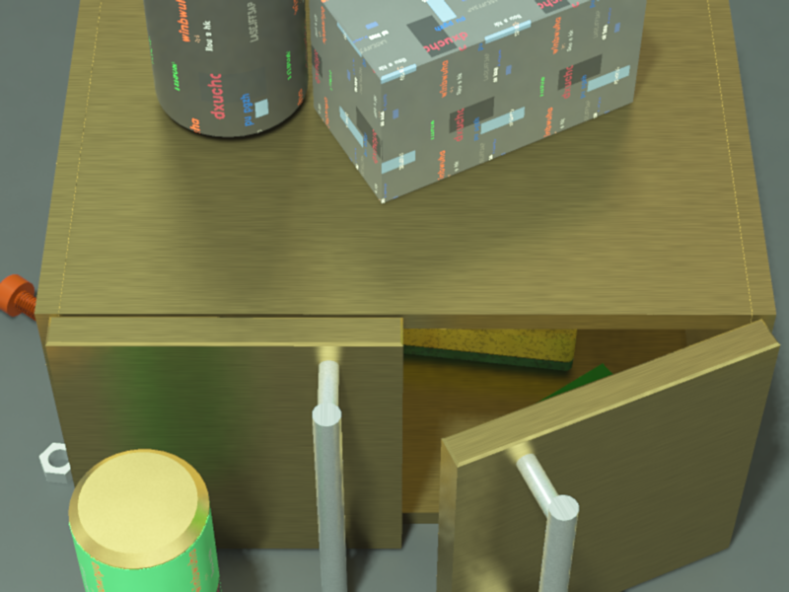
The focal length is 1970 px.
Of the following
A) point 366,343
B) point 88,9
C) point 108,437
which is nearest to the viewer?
point 366,343

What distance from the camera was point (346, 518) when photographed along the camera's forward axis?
861mm

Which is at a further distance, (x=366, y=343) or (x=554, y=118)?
(x=554, y=118)

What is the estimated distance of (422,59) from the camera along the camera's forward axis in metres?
0.757

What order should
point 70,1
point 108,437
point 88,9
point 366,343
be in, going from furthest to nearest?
point 70,1, point 88,9, point 108,437, point 366,343

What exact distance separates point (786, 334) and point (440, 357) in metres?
0.171

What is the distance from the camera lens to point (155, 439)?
0.814 meters

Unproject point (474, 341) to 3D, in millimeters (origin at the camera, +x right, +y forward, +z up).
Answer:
(38, 926, -22)

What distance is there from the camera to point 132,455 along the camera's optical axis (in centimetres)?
75.5

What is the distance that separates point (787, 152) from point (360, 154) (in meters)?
0.317

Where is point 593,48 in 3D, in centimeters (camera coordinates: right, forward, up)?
(8.1, 80.3, 10.1)

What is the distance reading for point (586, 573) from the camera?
2.756 ft

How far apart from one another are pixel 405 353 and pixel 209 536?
21.4 cm

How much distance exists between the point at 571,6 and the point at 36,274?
0.339 meters

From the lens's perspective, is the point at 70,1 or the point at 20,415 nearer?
the point at 20,415

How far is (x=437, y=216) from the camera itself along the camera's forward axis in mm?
804

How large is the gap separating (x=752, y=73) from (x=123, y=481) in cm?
48.0

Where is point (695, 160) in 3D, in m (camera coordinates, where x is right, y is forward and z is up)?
(0.126, 0.823, 0.057)

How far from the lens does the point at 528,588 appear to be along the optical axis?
827 millimetres

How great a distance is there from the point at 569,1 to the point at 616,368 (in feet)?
0.726

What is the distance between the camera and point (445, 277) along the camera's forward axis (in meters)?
0.784

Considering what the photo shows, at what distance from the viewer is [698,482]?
0.822 meters
